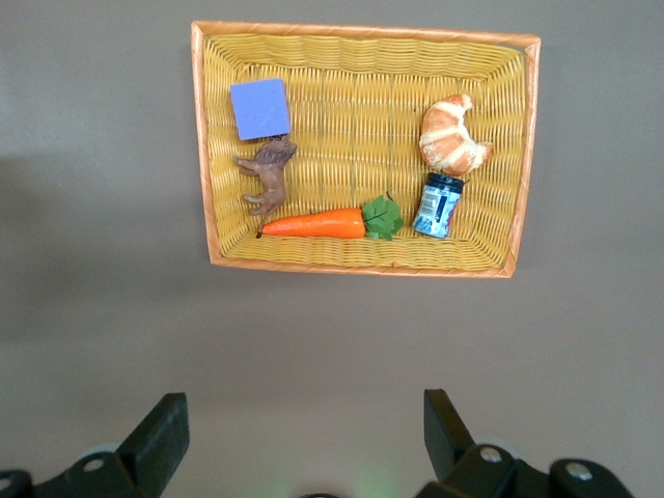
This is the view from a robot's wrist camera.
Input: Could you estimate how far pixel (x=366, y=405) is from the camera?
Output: The camera is 24.5 inches from pixel (x=366, y=405).
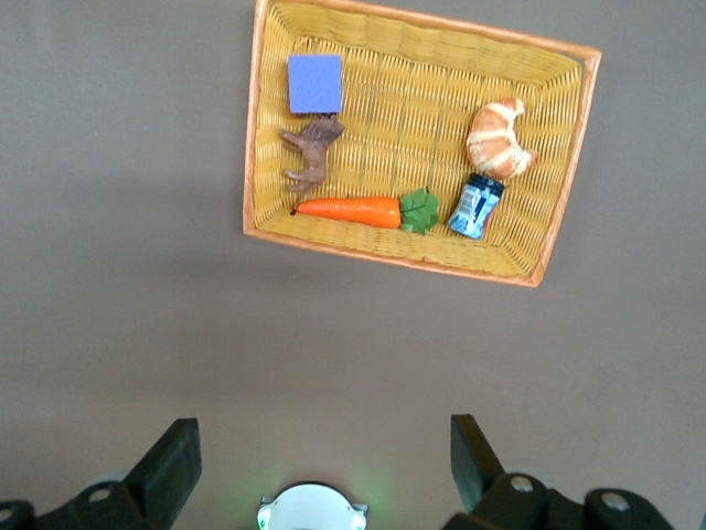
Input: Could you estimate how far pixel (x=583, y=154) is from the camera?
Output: The camera is 22.3 inches from pixel (x=583, y=154).
